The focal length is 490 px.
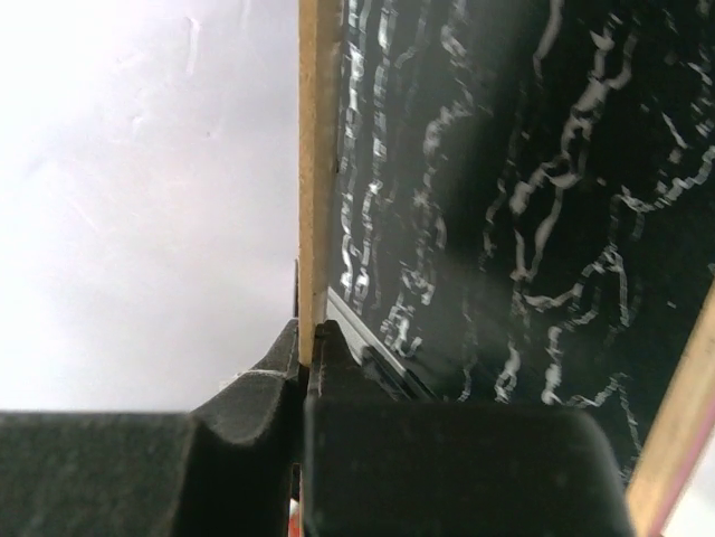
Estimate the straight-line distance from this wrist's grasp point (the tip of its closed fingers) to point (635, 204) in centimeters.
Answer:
18.3

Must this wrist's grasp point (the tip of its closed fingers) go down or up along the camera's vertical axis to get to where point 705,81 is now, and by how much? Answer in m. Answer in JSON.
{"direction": "up", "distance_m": 0.098}

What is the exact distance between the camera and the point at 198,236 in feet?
1.991

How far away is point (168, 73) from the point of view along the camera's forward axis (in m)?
0.520

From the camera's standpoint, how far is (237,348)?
0.702 meters

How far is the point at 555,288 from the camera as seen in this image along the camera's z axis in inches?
11.43

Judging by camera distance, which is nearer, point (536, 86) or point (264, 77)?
point (536, 86)

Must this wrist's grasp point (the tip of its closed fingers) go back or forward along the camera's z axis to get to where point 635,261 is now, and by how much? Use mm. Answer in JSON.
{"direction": "forward", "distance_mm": 95}

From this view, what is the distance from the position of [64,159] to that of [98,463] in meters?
0.580

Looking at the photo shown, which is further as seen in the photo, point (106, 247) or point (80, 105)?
point (106, 247)

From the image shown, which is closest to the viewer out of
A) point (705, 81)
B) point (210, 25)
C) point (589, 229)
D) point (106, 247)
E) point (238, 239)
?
point (705, 81)

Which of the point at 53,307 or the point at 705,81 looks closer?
the point at 705,81

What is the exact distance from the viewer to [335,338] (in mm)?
125

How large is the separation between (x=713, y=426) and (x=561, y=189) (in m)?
0.137

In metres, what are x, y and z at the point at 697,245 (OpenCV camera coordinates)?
(0.149, -0.010, 0.218)

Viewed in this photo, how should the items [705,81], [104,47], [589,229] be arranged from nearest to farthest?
1. [705,81]
2. [589,229]
3. [104,47]

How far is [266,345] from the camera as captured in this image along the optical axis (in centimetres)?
72.2

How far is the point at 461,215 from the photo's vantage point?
0.362 m

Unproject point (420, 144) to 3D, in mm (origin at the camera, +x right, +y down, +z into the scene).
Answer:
(51, -101, 401)

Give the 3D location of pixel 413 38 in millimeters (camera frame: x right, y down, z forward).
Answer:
(45, -186, 395)

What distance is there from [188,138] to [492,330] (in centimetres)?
40.9

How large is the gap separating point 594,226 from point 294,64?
43.3 centimetres

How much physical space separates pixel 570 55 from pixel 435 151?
131 mm

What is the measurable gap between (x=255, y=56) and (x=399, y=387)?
0.399m

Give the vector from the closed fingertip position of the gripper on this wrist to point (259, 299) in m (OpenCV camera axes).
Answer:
(-0.125, 0.025, 0.534)

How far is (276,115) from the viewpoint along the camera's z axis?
58.8cm

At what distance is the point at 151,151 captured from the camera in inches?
21.39
